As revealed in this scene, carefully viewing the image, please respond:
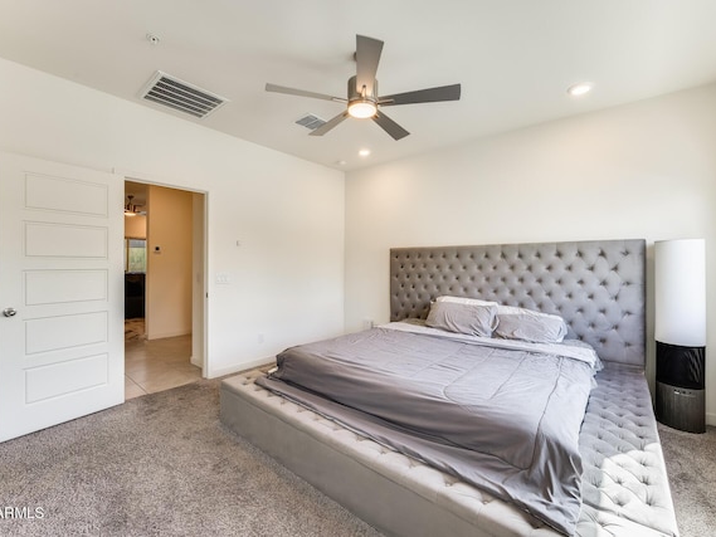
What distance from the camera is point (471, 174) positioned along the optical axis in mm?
4035

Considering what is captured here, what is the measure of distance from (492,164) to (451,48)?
71.8 inches

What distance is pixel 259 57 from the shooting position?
8.08 feet

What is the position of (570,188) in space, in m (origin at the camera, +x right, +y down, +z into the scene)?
(2.20, -0.83, 3.38)

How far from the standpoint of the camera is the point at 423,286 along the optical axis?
170 inches

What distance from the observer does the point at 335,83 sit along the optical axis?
279cm

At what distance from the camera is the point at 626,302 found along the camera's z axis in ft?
9.87

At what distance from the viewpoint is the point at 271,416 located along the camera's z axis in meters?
2.22

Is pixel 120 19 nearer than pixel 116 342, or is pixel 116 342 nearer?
pixel 120 19

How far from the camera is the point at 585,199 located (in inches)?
130

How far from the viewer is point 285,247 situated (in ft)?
15.1

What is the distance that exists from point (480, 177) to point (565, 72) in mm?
1447

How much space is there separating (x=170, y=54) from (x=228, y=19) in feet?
2.17

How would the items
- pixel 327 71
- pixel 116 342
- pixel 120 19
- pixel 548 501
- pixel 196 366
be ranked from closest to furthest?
pixel 548 501
pixel 120 19
pixel 327 71
pixel 116 342
pixel 196 366

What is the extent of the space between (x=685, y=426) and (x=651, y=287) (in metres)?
1.17

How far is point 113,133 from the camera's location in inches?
121

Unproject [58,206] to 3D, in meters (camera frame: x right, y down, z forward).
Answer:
(-2.49, -0.51, 2.71)

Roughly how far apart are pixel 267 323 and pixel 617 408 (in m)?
3.72

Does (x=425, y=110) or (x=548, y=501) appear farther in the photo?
(x=425, y=110)

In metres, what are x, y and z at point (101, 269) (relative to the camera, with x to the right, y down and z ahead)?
(-2.34, 0.01, 2.97)

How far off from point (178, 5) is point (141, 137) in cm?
168

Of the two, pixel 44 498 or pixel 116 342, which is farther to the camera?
pixel 116 342

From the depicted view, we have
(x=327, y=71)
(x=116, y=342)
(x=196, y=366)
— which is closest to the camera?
(x=327, y=71)
